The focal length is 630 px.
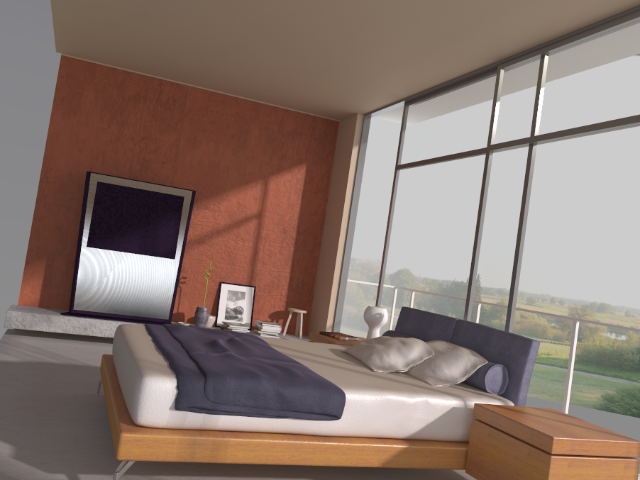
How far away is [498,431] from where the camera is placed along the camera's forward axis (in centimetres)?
333

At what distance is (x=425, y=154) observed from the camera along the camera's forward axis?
24680 millimetres

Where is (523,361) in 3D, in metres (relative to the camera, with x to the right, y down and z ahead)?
(1.26, 0.76, 3.92)

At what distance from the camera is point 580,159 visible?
22935 millimetres

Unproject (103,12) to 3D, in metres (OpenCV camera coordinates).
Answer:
(-1.94, -2.04, 5.59)

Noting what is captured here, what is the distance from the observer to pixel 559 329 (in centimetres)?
2267

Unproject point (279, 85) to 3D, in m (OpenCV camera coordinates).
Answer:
(-0.46, -1.76, 7.12)

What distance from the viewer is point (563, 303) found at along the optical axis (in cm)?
2270

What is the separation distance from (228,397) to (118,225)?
4373mm

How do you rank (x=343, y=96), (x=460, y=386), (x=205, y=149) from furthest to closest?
(x=205, y=149)
(x=343, y=96)
(x=460, y=386)

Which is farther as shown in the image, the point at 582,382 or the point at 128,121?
the point at 582,382

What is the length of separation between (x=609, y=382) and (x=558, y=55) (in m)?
19.9

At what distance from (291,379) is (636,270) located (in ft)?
71.8

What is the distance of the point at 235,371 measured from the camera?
3238 mm

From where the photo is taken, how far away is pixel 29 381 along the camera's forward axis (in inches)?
188

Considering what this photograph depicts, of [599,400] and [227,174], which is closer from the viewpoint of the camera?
[227,174]

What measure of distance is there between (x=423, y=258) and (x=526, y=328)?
451 centimetres

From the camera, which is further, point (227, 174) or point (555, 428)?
point (227, 174)

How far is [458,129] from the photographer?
2438 cm

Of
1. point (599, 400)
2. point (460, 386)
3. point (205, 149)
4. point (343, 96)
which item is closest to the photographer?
point (460, 386)

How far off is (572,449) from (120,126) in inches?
240

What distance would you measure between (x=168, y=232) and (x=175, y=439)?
4.45 metres

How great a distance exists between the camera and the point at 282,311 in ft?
26.7
